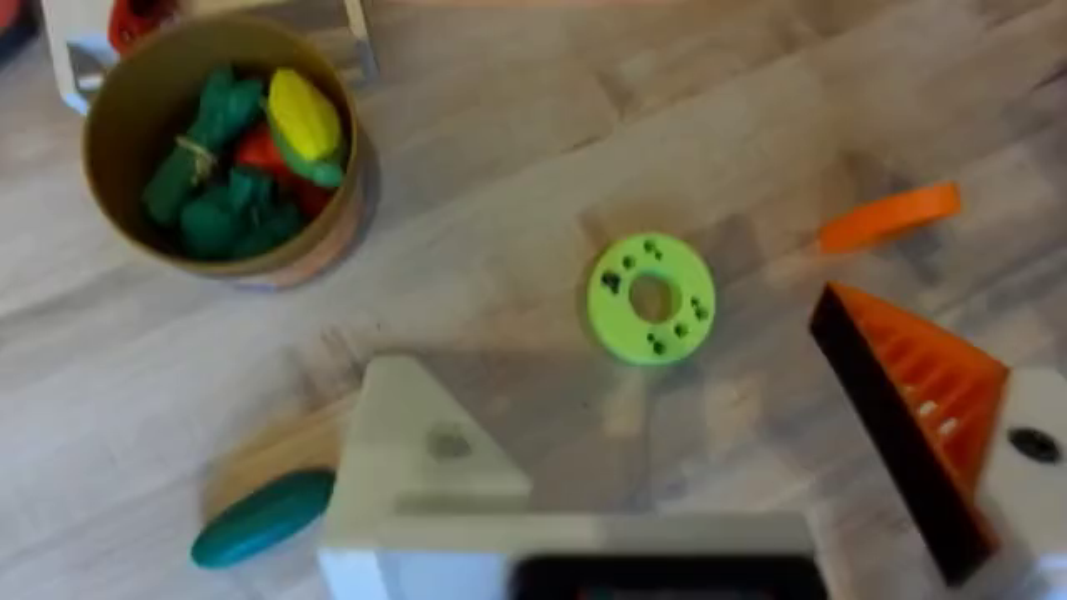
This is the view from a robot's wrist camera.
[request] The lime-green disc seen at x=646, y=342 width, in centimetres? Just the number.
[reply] 8.8
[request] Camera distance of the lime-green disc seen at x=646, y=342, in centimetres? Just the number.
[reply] 40.4
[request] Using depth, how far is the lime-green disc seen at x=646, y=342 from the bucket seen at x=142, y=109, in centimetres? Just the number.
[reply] 32.8
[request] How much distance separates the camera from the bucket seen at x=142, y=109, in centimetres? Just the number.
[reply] 33.6
